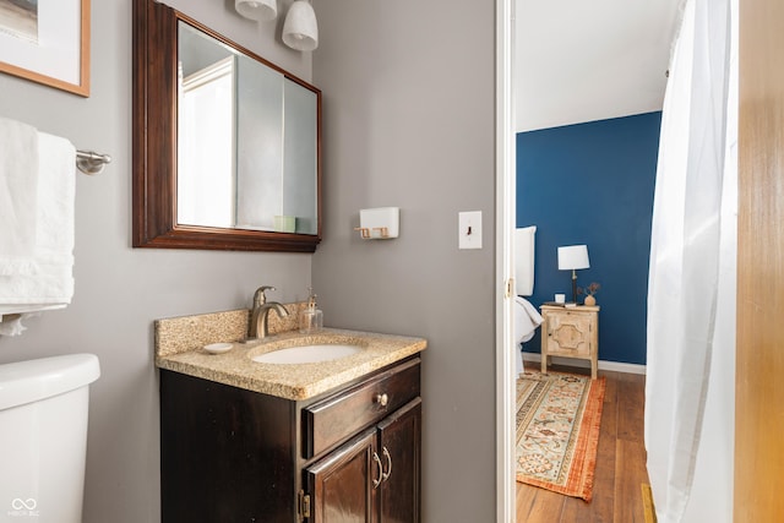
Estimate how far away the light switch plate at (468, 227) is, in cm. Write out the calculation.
Opposite edges: (470, 211), (470, 249)
Actual size ≈ 13.2 cm
Apparent size = 249 − 211 = 38 px
Focal length ≈ 390 px
Depth = focal length × actual size / apparent size = 390 × 13.2 / 38 = 135.5 cm
